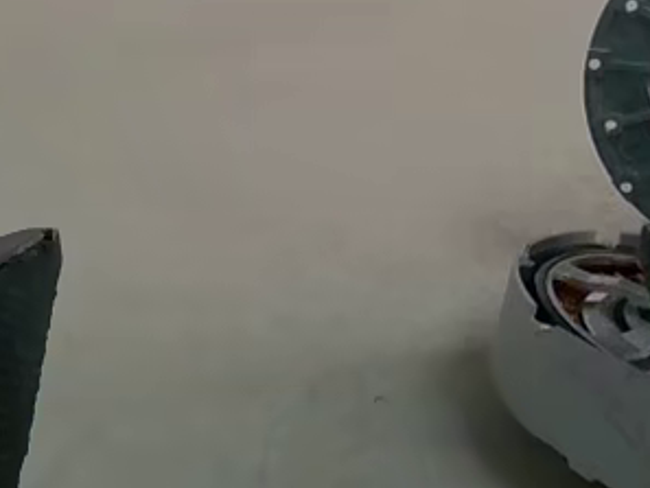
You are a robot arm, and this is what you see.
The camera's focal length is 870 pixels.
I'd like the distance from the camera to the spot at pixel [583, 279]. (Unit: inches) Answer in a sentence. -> The spot at pixel [583, 279] appears at a camera distance of 7 in.
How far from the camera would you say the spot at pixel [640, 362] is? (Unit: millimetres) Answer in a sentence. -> The range from the camera to the spot at pixel [640, 362] is 171 mm.
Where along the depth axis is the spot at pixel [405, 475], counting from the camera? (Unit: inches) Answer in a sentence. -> In camera coordinates, the spot at pixel [405, 475] has a depth of 8 in.
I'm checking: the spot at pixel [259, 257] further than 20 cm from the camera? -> Yep
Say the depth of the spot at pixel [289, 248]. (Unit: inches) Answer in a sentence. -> Relative to the camera, the spot at pixel [289, 248] sits at a depth of 11 in.
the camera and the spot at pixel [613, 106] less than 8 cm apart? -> Nope
